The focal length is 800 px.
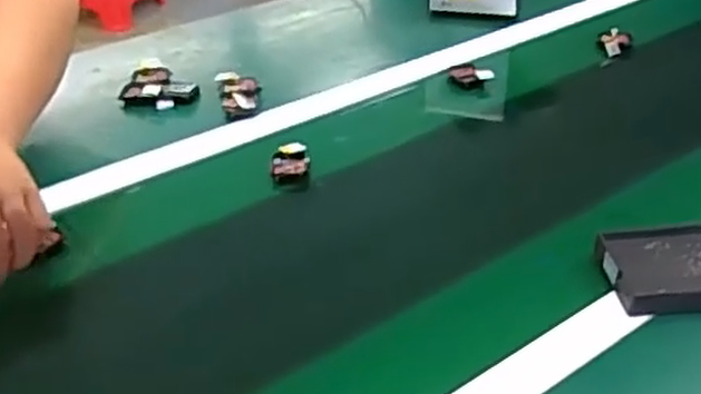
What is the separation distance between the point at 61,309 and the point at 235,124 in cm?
29.4

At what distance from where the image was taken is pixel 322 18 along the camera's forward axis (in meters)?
1.189

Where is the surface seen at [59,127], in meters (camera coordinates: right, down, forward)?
(-0.330, -0.076, 0.954)

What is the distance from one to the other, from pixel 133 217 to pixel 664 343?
494 millimetres

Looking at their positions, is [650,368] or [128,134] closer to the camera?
[650,368]

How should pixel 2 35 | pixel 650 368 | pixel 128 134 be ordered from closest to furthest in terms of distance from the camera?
1. pixel 650 368
2. pixel 2 35
3. pixel 128 134

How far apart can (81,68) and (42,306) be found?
0.418 m

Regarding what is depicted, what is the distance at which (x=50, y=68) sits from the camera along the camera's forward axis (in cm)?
81.9

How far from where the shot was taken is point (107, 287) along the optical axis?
29.24 inches

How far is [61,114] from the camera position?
3.168ft

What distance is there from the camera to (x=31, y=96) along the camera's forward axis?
78.2cm

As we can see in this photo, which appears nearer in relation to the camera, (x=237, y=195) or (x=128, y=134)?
(x=237, y=195)

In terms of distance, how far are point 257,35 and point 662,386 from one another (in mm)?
756

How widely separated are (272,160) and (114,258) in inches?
7.20

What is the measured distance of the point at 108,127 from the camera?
3.104 ft

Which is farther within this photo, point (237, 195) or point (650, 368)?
point (237, 195)

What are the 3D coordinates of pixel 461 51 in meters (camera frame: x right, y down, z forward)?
(0.147, -0.185, 1.056)

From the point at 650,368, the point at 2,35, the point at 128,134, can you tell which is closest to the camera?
the point at 650,368

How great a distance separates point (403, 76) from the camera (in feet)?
3.168

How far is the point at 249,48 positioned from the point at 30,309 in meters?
0.510

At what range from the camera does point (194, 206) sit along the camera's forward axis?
79.5cm

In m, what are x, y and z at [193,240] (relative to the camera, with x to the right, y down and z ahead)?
(-0.149, 0.044, 0.775)

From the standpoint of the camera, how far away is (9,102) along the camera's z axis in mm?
751
